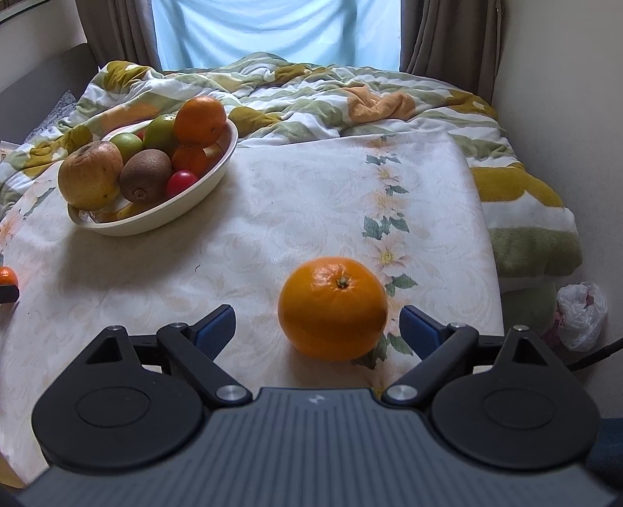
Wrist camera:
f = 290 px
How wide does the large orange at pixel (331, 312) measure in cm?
roughly 5.5 cm
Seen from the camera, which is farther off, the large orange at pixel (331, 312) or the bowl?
Probably the bowl.
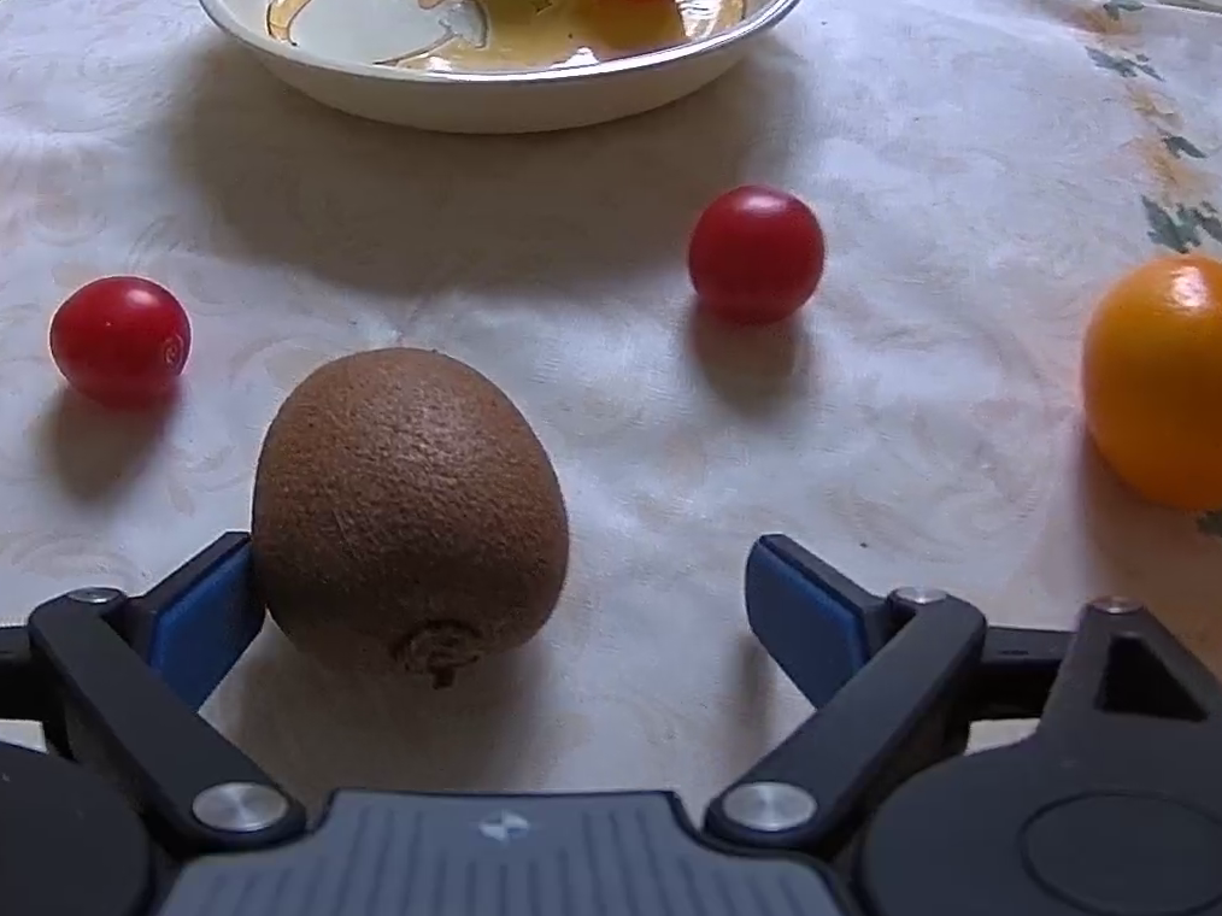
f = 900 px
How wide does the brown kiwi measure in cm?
roughly 4.4 cm
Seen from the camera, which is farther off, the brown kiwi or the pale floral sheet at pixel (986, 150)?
Probably the pale floral sheet.
